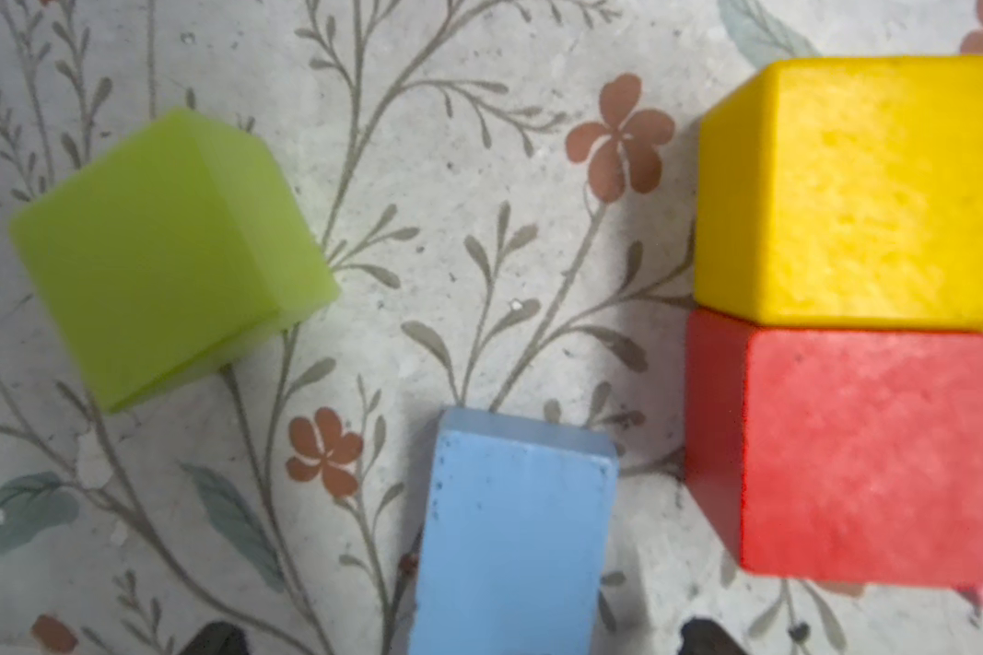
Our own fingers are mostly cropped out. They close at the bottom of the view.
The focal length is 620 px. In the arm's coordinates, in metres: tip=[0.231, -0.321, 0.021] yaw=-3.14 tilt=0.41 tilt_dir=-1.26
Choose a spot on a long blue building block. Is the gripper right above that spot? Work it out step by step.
Long blue building block: at (508, 617)
Going straight down, the gripper lands at: (481, 632)
Gap right in the image: about 0.004 m
Gap up in the image: about 0.003 m
Image right, in the arm's axes = (cos(yaw), sin(yaw)) = (cos(-3.14), sin(-3.14)) = (-1.000, -0.002)
Image up, in the arm's axes = (-sin(yaw), cos(yaw)) = (0.002, -1.000)
Move = gap right * image right + gap up * image up = 0.004 * (-1.000, -0.002) + 0.003 * (0.002, -1.000) = (-0.004, -0.003) m
New position = tip + move = (0.231, -0.321) + (-0.004, -0.003) = (0.227, -0.324) m
Distance to move = sqrt((-0.004)^2 + (-0.003)^2) = 0.005 m
Lined up (within 0.02 m)? 0.005 < 0.02, so yes
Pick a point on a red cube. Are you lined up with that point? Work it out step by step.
Red cube: at (853, 442)
Going straight down, the gripper lands at: (481, 632)
Gap right in the image: about 0.050 m
Gap up in the image: about 0.034 m
Image right, in the arm's axes = (cos(yaw), sin(yaw)) = (cos(-3.14), sin(-3.14)) = (-1.000, -0.002)
Image up, in the arm's axes = (-sin(yaw), cos(yaw)) = (0.002, -1.000)
Move = gap right * image right + gap up * image up = 0.050 * (-1.000, -0.002) + 0.034 * (0.002, -1.000) = (-0.050, -0.034) m
New position = tip + move = (0.231, -0.321) + (-0.050, -0.034) = (0.181, -0.355) m
Distance to move = sqrt((-0.050)^2 + (-0.034)^2) = 0.060 m
Lined up (within 0.02 m)? 0.060 >= 0.02, so no
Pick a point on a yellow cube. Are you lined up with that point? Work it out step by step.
Yellow cube: at (862, 193)
Going straight down, the gripper lands at: (481, 632)
Gap right in the image: about 0.050 m
Gap up in the image: about 0.065 m
Image right, in the arm's axes = (cos(yaw), sin(yaw)) = (cos(-3.14), sin(-3.14)) = (-1.000, -0.002)
Image up, in the arm's axes = (-sin(yaw), cos(yaw)) = (0.002, -1.000)
Move = gap right * image right + gap up * image up = 0.050 * (-1.000, -0.002) + 0.065 * (0.002, -1.000) = (-0.050, -0.065) m
New position = tip + move = (0.231, -0.321) + (-0.050, -0.065) = (0.181, -0.386) m
Distance to move = sqrt((-0.050)^2 + (-0.065)^2) = 0.082 m
Lined up (within 0.02 m)? 0.082 >= 0.02, so no
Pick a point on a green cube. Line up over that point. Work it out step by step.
Green cube: at (171, 253)
Going straight down, the gripper lands at: (481, 632)
Gap right in the image: about -0.041 m
Gap up in the image: about 0.058 m
Image right, in the arm's axes = (cos(yaw), sin(yaw)) = (cos(-3.14), sin(-3.14)) = (-1.000, -0.002)
Image up, in the arm's axes = (-sin(yaw), cos(yaw)) = (0.002, -1.000)
Move = gap right * image right + gap up * image up = -0.041 * (-1.000, -0.002) + 0.058 * (0.002, -1.000) = (0.041, -0.058) m
New position = tip + move = (0.231, -0.321) + (0.041, -0.058) = (0.272, -0.379) m
Distance to move = sqrt(0.041^2 + (-0.058)^2) = 0.071 m
Lined up before the move (within 0.02 m)? 0.071 >= 0.02, so no
